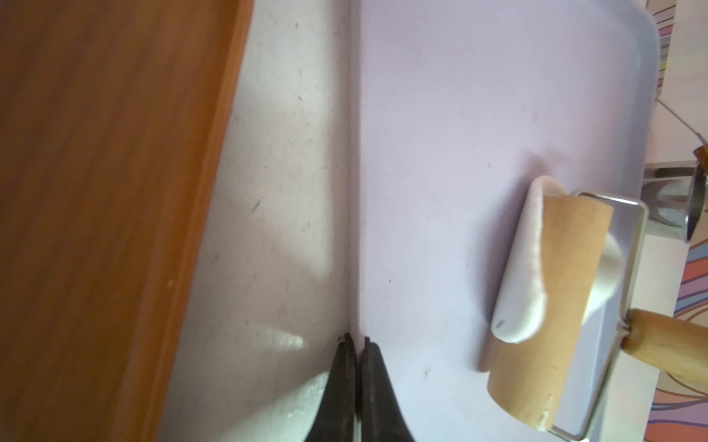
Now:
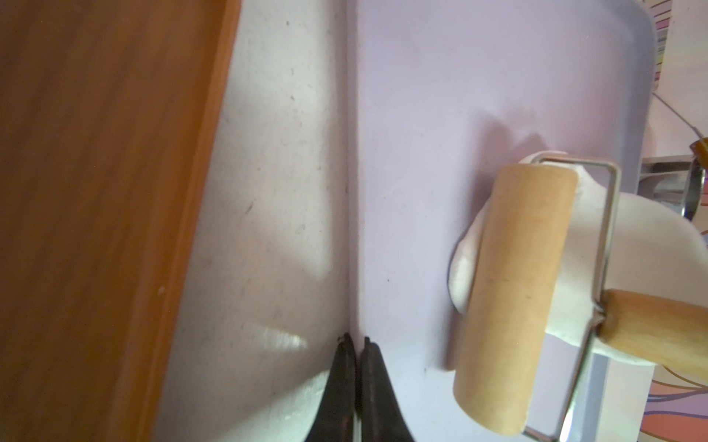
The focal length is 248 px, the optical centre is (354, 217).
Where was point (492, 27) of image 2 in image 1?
[496, 31]
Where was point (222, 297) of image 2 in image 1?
[228, 293]
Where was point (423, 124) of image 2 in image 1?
[427, 125]
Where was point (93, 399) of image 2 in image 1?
[101, 390]
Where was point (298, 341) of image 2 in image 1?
[301, 340]
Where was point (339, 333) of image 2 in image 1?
[340, 332]
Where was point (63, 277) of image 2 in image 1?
[75, 269]
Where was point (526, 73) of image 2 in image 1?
[530, 76]
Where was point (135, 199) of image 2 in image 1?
[146, 194]
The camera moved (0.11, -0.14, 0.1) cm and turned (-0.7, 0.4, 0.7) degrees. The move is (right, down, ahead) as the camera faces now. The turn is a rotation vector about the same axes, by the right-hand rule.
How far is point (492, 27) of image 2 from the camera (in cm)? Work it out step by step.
Same point in image 1: (496, 31)
Lens distortion: small, but non-square pixels can throw off triangulation
Depth by eye: about 10.8 cm
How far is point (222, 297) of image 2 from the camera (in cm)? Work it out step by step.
Same point in image 1: (228, 293)
Lens distortion: small
Without the rotation = (228, 293) rotated by (0.7, -0.4, -0.7) degrees = (227, 292)
Shift in x = 227 - 222 = 5 px, too small to triangulate
Depth by eye: about 7.5 cm
